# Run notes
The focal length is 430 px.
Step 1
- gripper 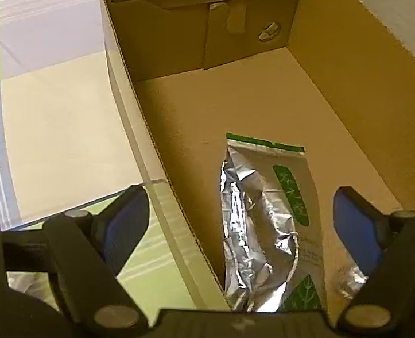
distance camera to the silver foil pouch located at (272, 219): 31.8 cm
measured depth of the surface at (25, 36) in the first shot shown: 45.7 cm
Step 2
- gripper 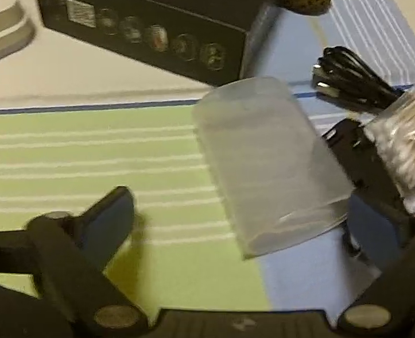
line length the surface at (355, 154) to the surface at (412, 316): 12.8 cm
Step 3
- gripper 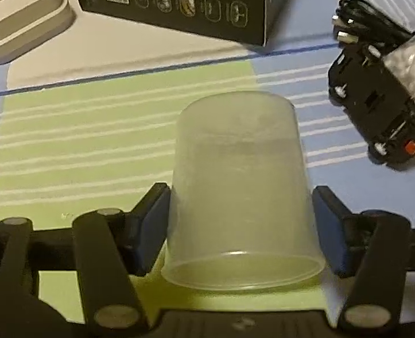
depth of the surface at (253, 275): 14.5 cm
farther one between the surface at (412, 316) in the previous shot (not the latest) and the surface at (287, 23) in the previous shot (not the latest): The surface at (287, 23) in the previous shot (not the latest)
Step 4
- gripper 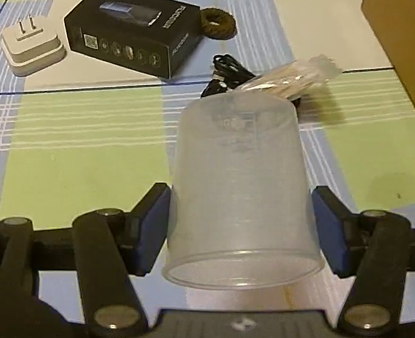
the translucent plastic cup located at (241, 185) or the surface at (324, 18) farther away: The surface at (324, 18)
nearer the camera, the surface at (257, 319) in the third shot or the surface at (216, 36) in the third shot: The surface at (257, 319) in the third shot
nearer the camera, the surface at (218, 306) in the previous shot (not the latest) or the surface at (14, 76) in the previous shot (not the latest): The surface at (218, 306) in the previous shot (not the latest)
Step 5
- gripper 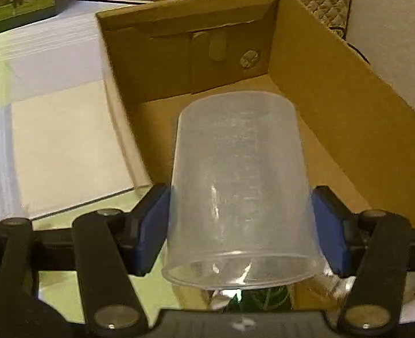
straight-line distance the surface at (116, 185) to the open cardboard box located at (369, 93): 25.8 cm
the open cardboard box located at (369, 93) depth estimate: 36.0 cm
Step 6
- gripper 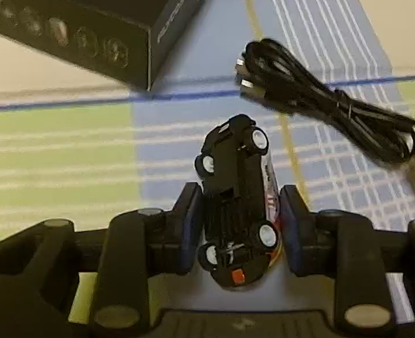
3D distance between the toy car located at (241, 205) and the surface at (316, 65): 10.7 cm
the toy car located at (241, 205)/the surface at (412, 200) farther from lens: The surface at (412, 200)
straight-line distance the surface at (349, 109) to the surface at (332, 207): 4.6 cm
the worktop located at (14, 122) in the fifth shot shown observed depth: 46.7 cm
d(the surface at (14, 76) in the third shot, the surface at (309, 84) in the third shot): 17.3 cm
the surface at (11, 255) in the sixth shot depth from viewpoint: 8.7 cm
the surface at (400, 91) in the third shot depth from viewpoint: 17.9 cm
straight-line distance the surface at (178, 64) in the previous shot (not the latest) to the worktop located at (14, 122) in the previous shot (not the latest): 20.7 cm
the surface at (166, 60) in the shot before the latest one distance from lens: 46.0 cm
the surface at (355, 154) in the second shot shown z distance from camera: 18.4 cm
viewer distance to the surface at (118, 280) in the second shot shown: 17.0 cm
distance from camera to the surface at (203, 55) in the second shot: 20.8 cm
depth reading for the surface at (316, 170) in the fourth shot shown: 36.3 cm
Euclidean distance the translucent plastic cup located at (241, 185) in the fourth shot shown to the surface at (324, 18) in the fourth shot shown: 42.9 cm
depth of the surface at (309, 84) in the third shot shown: 22.1 cm
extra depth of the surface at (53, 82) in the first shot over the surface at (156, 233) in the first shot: 7.4 cm
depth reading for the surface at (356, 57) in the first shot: 36.8 cm
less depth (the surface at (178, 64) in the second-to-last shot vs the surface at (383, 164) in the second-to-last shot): The surface at (383, 164) in the second-to-last shot
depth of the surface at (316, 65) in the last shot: 21.7 cm
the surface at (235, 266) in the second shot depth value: 17.7 cm
